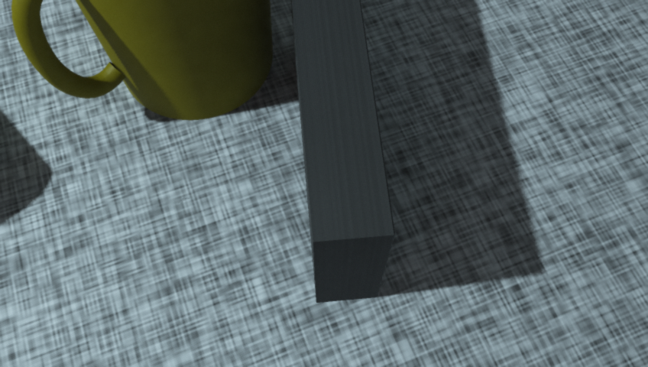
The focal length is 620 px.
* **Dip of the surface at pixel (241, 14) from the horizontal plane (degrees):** 88 degrees
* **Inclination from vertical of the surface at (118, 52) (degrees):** 2 degrees
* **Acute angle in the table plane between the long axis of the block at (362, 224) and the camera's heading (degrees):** 5 degrees
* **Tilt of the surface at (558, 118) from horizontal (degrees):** 0 degrees
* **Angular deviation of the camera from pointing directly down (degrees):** 25 degrees
